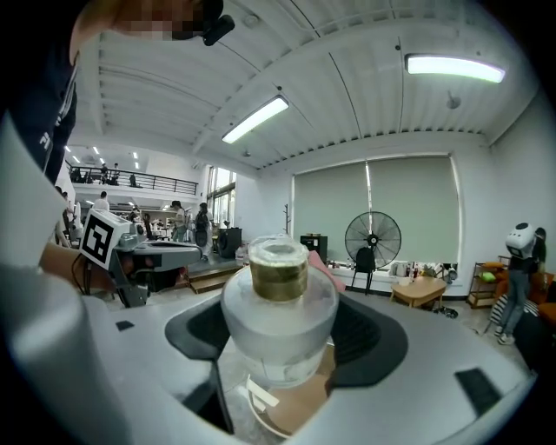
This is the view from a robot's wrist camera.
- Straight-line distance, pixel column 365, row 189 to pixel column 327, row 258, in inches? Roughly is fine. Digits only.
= 67
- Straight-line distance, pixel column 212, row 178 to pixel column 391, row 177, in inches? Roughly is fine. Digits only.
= 311
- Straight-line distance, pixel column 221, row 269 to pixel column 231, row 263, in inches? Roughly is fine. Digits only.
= 17
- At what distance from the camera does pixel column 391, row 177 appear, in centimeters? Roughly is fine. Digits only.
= 203
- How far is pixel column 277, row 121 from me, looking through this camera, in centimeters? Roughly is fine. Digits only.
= 187
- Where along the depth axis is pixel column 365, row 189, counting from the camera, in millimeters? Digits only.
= 2375
